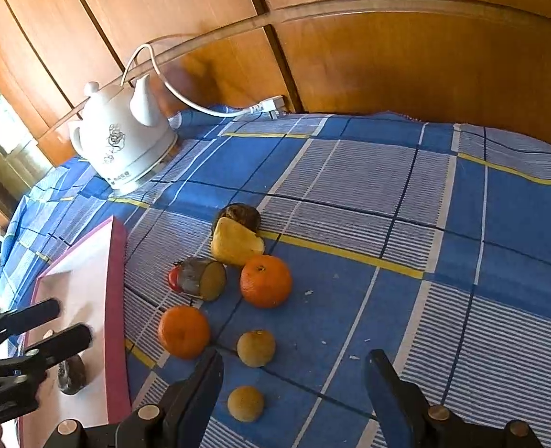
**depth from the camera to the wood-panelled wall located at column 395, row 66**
I'd say 31.1 centimetres.

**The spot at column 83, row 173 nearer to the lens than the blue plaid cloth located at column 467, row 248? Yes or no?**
No.

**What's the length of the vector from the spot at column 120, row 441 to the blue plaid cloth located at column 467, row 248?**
approx 24.3 centimetres

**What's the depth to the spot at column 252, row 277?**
Roughly 20.7 centimetres from the viewpoint.

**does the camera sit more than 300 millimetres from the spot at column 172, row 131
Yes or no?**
Yes.

